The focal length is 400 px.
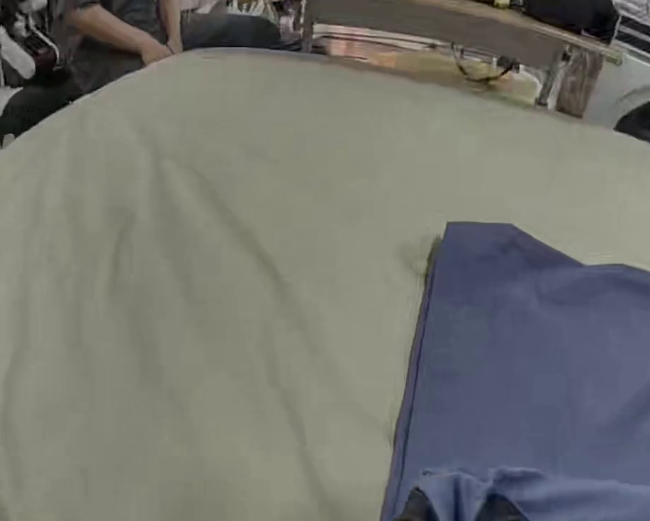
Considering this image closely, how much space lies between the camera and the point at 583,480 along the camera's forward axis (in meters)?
0.164

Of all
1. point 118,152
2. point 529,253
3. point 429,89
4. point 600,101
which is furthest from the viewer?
point 600,101

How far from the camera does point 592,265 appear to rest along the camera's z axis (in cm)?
30.6

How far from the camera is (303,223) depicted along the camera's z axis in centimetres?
36.1

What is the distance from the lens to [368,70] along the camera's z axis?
825 millimetres

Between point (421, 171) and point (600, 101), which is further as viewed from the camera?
point (600, 101)

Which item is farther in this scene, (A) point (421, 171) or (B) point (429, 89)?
(B) point (429, 89)

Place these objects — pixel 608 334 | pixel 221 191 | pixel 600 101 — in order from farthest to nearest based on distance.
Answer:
pixel 600 101
pixel 221 191
pixel 608 334

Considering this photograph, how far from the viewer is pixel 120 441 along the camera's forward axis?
0.694 ft

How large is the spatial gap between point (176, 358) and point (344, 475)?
0.132 metres

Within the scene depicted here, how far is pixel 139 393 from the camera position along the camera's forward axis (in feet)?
0.772

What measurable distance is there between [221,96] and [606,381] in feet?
2.171

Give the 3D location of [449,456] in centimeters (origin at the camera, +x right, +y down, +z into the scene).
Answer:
(6.4, 10.7, 19.5)

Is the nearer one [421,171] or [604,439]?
[604,439]

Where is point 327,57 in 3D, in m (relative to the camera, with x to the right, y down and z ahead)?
(-0.022, -0.476, 0.900)

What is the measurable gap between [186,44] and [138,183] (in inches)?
40.06

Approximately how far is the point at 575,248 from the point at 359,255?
21.7cm

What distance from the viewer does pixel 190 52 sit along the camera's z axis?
0.951 m

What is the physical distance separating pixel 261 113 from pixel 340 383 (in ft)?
1.509

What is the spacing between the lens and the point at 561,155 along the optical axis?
543 millimetres

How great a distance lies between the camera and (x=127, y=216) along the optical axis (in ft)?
1.240

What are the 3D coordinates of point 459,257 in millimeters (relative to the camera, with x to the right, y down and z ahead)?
(109, -4, 316)

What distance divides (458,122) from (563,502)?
0.570 m
